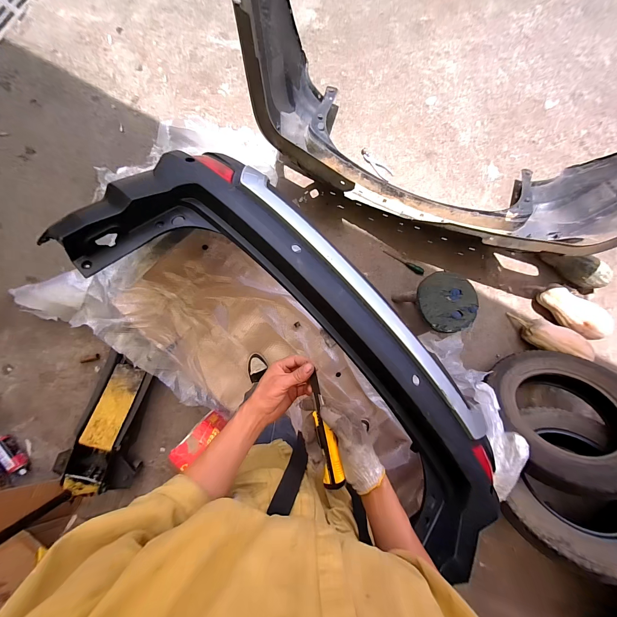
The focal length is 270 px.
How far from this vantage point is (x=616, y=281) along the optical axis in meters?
1.476

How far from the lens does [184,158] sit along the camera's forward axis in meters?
0.812

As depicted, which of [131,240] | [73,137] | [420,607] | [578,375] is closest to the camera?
[420,607]

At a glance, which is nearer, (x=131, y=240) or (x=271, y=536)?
(x=271, y=536)

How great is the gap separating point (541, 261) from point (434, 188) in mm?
713

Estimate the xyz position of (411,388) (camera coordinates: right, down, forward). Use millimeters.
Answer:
(278, 215, 716)

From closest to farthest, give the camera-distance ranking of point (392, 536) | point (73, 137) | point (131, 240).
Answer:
point (392, 536) → point (131, 240) → point (73, 137)

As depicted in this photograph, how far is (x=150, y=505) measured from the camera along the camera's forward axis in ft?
1.013

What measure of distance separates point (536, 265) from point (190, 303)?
1.909m

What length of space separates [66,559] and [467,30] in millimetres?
2707

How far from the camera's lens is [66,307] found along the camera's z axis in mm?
1313

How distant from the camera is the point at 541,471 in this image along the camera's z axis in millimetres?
1091

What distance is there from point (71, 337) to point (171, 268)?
2.017 feet

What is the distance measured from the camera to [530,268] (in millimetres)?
1506

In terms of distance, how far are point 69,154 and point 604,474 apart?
2699 mm

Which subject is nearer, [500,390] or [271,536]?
[271,536]

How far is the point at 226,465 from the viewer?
37.8 centimetres

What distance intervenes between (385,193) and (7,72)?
6.904 ft

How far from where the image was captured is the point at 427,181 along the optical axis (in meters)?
1.528

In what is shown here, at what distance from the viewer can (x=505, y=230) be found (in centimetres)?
142.0

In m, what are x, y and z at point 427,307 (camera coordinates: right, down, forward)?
(0.517, -0.002, 1.156)

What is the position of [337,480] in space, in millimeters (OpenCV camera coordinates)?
(44, 266, 410)
